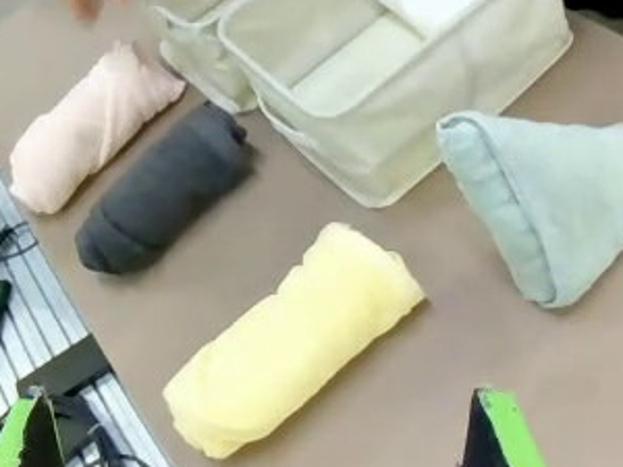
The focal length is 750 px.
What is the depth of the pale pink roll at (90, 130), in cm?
89.2
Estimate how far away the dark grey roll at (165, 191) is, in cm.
76.8
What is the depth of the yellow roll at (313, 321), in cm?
59.9
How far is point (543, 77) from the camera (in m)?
0.71
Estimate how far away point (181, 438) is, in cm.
64.3
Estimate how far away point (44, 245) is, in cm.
85.7
